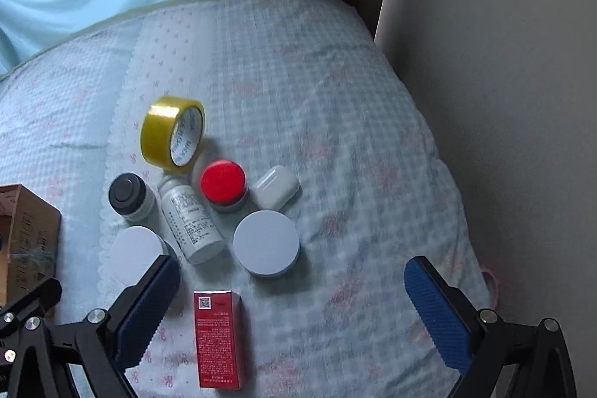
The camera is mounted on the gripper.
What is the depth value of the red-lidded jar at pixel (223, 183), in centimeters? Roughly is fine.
Around 29 cm.
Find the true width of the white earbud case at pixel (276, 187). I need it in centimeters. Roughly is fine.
Around 6 cm.
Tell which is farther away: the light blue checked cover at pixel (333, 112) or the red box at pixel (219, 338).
The light blue checked cover.
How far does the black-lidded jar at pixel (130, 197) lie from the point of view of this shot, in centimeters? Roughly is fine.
Around 27 cm.
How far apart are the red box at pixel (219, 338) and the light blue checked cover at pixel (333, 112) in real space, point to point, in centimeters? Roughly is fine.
Around 32 cm.
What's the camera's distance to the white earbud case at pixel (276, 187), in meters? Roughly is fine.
Around 0.31 m.
